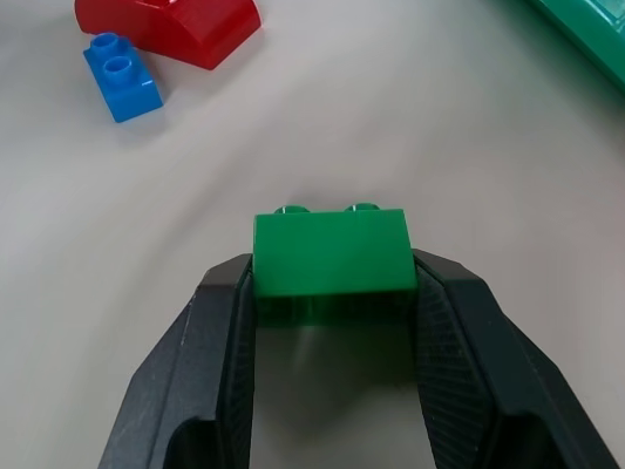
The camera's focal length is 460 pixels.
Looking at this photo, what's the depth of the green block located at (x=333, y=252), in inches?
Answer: 3.4 in
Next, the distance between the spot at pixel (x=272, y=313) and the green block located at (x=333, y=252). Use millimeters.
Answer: 17 mm
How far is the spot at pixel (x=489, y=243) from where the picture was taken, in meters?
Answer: 0.109 m
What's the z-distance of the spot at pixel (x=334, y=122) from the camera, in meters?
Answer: 0.137 m
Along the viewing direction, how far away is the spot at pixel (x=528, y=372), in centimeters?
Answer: 6.1 cm
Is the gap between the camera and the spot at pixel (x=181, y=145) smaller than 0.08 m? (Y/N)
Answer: N
